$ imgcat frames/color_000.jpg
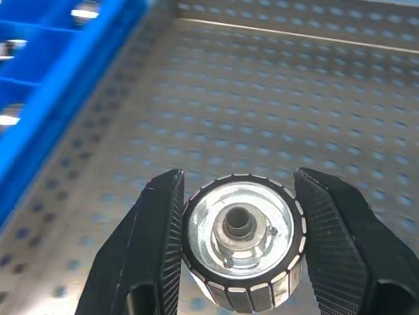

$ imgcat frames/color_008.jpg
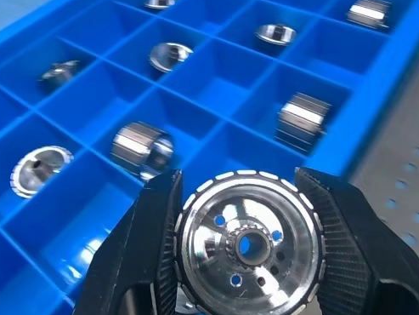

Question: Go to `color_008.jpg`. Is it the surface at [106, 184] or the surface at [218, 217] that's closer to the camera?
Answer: surface at [218, 217]

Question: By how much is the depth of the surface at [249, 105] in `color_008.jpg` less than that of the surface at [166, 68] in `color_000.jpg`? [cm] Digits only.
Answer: 9

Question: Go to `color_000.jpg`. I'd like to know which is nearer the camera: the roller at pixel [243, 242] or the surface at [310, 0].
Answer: roller at pixel [243, 242]

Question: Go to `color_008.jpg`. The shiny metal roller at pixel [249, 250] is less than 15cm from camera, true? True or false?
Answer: true

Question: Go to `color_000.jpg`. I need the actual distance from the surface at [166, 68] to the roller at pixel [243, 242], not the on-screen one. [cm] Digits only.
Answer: 23

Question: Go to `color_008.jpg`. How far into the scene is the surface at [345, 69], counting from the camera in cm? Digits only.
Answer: 24

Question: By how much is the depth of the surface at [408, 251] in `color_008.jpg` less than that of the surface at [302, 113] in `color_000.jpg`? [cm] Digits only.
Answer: 20

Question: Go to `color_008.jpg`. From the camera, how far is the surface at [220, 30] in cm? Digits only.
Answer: 23

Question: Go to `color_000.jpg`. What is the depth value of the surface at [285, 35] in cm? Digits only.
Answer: 32

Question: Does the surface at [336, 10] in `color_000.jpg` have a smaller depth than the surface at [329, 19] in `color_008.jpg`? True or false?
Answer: false

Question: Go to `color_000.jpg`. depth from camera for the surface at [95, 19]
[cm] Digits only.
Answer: 25

